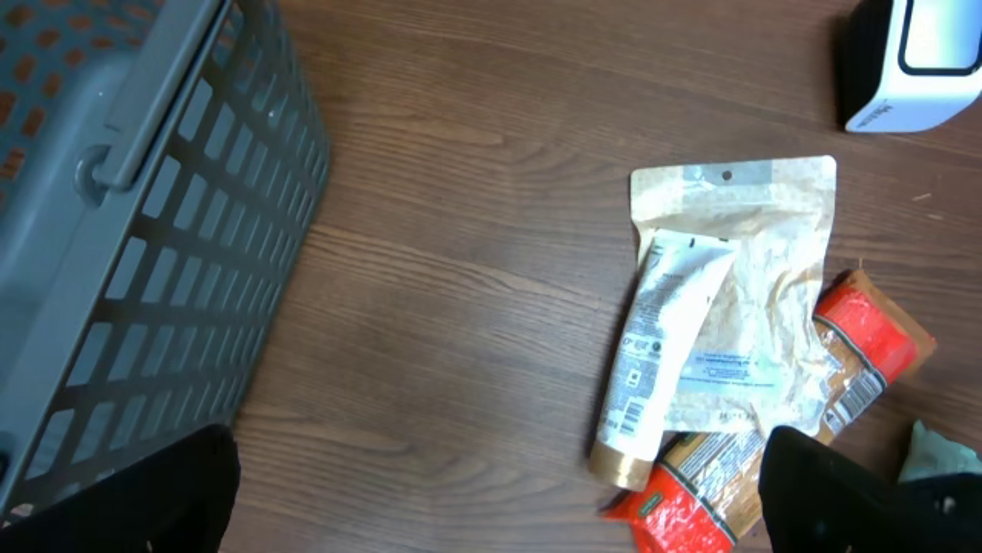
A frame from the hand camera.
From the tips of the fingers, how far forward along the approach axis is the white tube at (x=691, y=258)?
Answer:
The approach depth from the fingertips to the white tube is about 30.4 cm.
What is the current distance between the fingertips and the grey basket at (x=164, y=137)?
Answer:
From the end effector fingertips to the grey basket it is 17.5 cm.
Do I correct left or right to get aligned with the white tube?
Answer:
The white tube lies to the gripper's right.
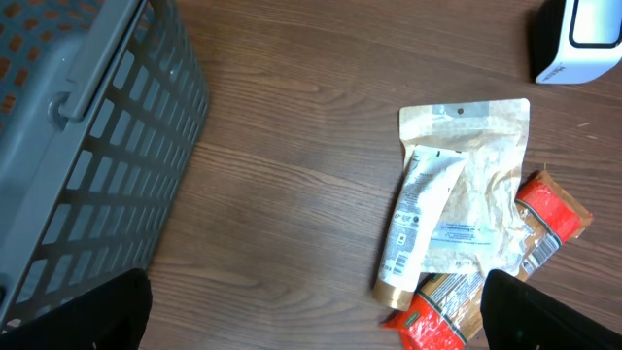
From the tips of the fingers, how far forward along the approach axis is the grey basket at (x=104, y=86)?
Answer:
The approach depth from the fingertips to the grey basket is about 11.8 cm.
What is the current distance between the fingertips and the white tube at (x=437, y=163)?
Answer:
From the end effector fingertips to the white tube it is 35.7 cm.
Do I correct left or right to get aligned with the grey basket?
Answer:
The grey basket lies to the gripper's left.
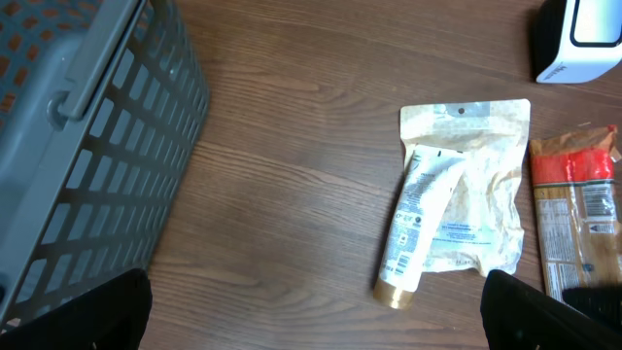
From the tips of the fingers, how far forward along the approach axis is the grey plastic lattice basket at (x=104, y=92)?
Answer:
The approach depth from the fingertips to the grey plastic lattice basket is about 12.3 cm.
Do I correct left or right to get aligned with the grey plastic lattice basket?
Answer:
The grey plastic lattice basket lies to the gripper's left.
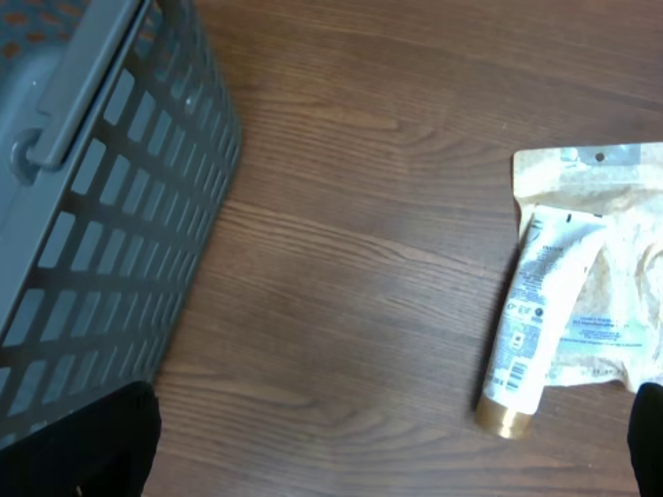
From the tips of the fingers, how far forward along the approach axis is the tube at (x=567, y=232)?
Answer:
The approach depth from the fingertips to the tube is about 31.1 cm.
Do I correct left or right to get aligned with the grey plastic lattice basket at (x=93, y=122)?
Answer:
The grey plastic lattice basket lies to the gripper's left.
